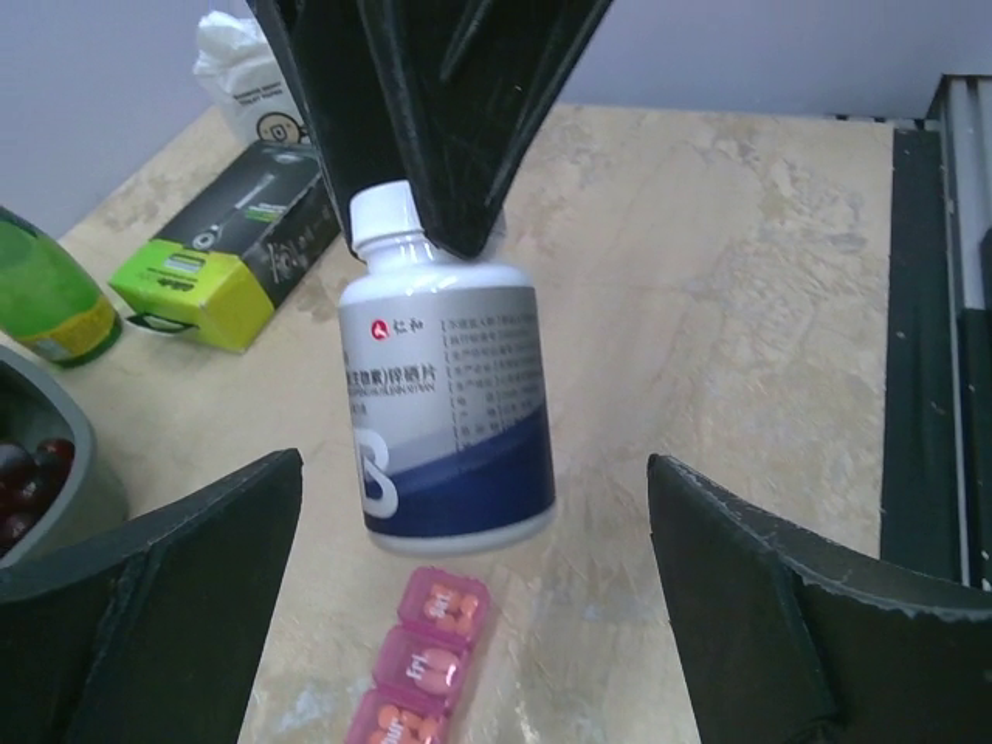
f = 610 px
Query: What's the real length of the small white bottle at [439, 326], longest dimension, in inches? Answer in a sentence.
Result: End to end, the small white bottle at [439, 326] spans about 2.8 in.
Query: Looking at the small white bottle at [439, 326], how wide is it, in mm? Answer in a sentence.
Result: The estimated width of the small white bottle at [439, 326] is 46 mm.
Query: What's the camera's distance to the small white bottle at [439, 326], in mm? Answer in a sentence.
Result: Measured from the camera, the small white bottle at [439, 326] is 132 mm away.
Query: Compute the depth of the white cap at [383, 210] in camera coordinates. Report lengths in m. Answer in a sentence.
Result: Seen from the camera, the white cap at [383, 210] lies at a depth of 0.140 m.
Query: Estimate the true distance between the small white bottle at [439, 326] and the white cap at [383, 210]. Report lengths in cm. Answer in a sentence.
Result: A straight line from the small white bottle at [439, 326] to the white cap at [383, 210] would be 3.2 cm long.
